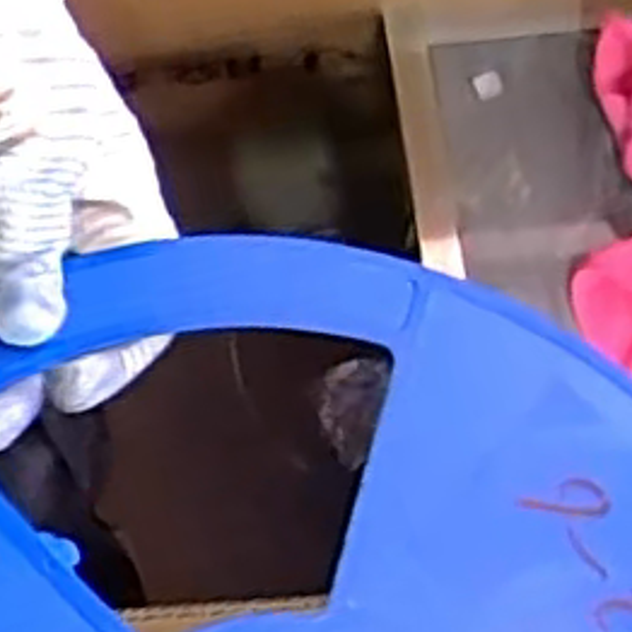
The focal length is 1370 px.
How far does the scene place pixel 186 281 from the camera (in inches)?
15.72

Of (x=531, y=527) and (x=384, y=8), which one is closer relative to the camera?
(x=531, y=527)

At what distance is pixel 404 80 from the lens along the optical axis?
86.5cm

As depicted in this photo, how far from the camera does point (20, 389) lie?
378 millimetres

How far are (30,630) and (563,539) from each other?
14.8cm

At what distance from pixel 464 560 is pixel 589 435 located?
0.057 metres

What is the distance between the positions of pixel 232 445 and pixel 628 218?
48.6 cm

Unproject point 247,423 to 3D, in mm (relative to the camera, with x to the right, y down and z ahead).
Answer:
(-61, 96, 1225)

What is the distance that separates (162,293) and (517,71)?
0.523 metres

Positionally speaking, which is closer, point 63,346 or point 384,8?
point 63,346

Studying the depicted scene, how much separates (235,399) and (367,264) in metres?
0.847

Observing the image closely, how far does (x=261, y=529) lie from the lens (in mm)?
1163

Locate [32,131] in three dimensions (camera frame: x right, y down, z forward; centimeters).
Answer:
(-7.5, -4.9, 36.7)

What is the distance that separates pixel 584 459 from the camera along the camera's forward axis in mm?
394

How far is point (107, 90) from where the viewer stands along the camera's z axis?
0.398m

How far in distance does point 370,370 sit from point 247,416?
339 millimetres

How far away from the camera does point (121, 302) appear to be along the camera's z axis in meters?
0.393

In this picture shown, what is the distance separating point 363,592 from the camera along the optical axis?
360mm

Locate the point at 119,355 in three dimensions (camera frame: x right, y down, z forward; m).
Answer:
(-0.055, 0.011, 0.388)

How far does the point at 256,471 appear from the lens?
1191 mm

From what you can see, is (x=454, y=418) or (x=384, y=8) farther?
(x=384, y=8)
